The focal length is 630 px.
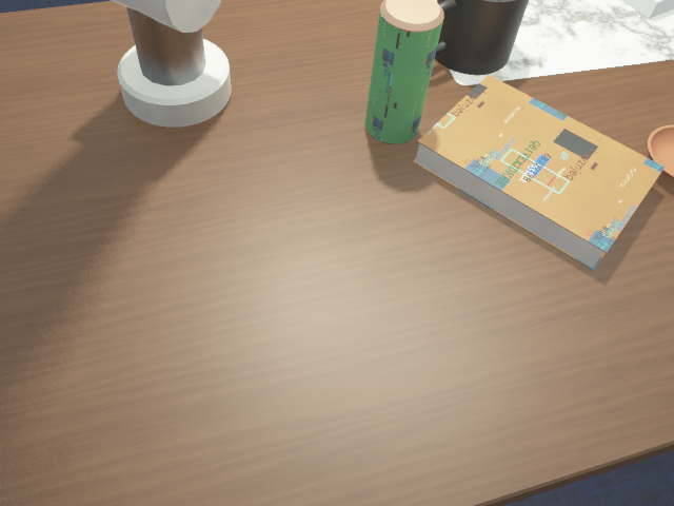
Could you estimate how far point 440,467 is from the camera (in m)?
0.435

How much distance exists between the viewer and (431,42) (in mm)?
522

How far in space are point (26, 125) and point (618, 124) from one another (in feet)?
1.923

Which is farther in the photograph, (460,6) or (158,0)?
(460,6)

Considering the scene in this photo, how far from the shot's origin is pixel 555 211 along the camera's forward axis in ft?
1.776

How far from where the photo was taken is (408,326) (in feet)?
1.634

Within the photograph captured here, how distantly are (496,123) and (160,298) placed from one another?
34.6 centimetres

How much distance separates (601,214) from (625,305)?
0.260ft

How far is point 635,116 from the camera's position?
66.2 cm

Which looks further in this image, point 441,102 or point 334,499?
point 441,102

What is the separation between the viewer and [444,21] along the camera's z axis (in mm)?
655

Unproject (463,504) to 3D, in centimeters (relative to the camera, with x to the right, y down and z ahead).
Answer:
(8.5, 16.7, 42.2)

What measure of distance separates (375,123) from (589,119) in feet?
0.762

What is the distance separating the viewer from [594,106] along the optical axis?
0.667 meters

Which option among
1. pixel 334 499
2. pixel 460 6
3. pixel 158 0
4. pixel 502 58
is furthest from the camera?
pixel 502 58

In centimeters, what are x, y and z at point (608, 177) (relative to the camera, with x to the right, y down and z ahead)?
(24.4, -6.8, 56.9)

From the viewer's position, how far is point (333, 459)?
1.422ft
